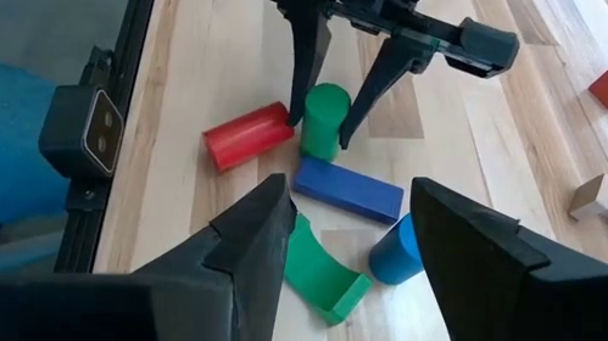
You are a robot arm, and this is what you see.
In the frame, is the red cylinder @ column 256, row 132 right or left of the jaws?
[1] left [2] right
1
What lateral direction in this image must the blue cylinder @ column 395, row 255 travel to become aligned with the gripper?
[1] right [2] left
2
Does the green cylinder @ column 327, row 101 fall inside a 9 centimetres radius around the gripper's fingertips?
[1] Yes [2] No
2
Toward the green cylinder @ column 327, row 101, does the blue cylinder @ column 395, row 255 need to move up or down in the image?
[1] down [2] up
2
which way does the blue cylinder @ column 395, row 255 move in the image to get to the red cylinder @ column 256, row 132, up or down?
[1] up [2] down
1
